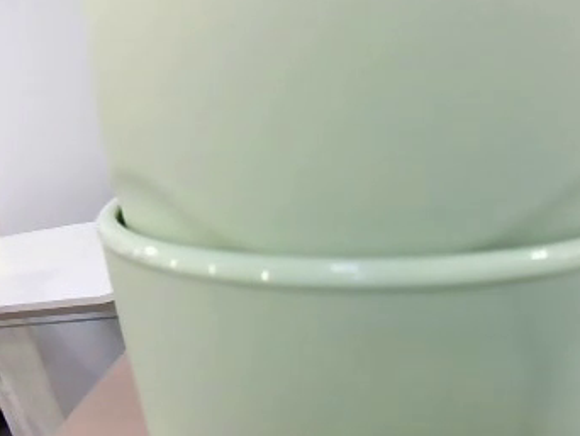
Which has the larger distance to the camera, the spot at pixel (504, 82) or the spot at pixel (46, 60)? The spot at pixel (46, 60)
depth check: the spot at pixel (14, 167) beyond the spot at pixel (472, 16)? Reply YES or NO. YES
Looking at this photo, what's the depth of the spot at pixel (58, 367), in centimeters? 205.7 cm
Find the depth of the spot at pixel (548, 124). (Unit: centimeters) 5.8 cm
